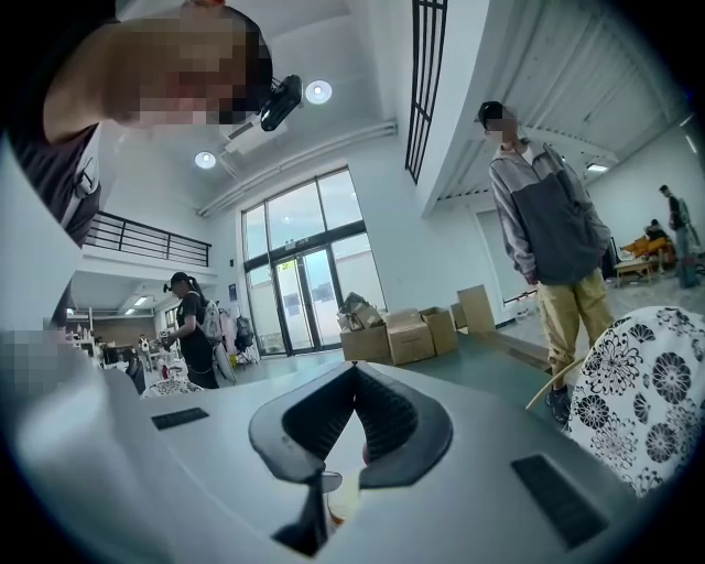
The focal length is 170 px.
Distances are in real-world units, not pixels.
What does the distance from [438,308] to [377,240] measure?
1.774 metres

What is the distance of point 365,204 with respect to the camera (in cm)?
346.0

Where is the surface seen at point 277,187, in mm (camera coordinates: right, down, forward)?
(-2065, -2539, 3949)

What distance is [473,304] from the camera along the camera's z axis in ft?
8.820

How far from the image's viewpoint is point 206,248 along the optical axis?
13.212 feet

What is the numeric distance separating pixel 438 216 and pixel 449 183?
28.95 inches

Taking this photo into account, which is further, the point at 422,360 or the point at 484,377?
the point at 422,360

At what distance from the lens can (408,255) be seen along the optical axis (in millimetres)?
3174

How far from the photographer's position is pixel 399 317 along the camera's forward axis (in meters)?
2.500

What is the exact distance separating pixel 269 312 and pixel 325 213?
112.78 inches

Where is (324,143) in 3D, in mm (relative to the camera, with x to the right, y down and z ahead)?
(-679, -3251, 3251)

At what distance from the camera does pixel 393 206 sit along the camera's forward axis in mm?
3307

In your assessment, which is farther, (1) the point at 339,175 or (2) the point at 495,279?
(1) the point at 339,175

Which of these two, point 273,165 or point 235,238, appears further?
point 235,238

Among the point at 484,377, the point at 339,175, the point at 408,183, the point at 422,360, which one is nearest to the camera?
the point at 484,377

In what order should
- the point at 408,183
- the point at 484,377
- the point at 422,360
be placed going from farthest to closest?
1. the point at 408,183
2. the point at 422,360
3. the point at 484,377

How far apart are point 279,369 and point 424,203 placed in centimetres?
409.7

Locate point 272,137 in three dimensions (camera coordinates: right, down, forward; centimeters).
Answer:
(-189.6, -339.8, 296.6)

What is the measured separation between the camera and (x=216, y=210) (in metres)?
4.066

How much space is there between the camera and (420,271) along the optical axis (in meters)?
3.099

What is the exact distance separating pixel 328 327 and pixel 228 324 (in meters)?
2.490

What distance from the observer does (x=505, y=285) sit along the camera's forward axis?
9.053 feet

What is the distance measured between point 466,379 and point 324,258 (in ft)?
11.135
